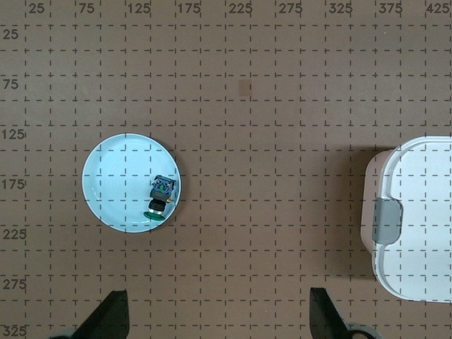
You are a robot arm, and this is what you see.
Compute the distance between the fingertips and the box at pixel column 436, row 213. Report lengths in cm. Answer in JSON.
{"value_cm": 38.8}
